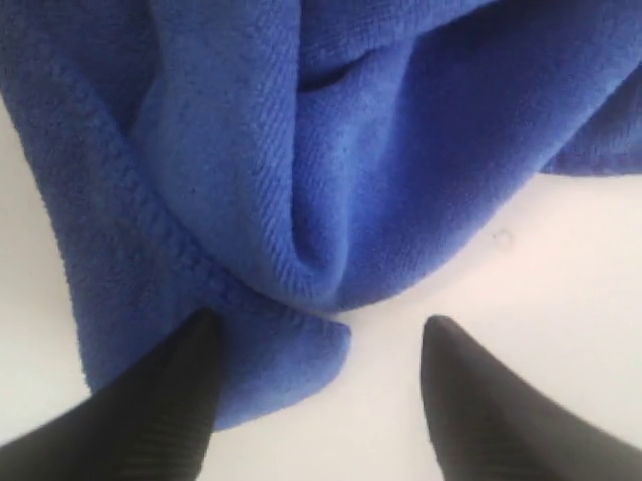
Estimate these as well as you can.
**What is the distance between the spot at pixel column 522, row 459 and the spot at pixel column 572, row 292, measured point to point? Answer in centimeters.**
8.6

**The spot at pixel column 599, row 215 further away than the spot at pixel column 162, row 464? Answer yes or no.**
Yes.

**Hey, which is nearer the camera, the spot at pixel column 585, row 155 or the spot at pixel column 522, row 459?**
spot at pixel column 522, row 459

